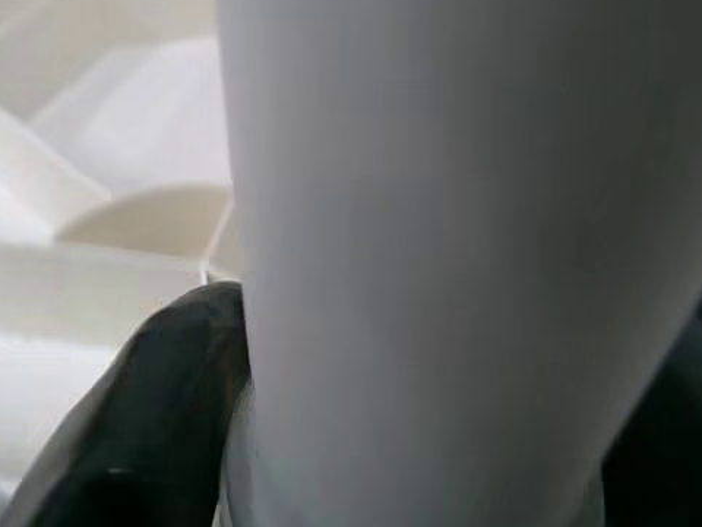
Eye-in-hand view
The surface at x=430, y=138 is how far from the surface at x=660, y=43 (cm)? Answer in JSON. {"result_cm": 1.7}
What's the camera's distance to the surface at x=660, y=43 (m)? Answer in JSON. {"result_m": 0.040}
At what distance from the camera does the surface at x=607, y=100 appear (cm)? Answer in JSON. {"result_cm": 4.2}
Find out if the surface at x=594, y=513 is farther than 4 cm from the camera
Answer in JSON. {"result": true}
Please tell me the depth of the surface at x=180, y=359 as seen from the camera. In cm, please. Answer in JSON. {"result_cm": 6.5}
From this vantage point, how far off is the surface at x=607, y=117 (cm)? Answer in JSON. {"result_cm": 4.2}
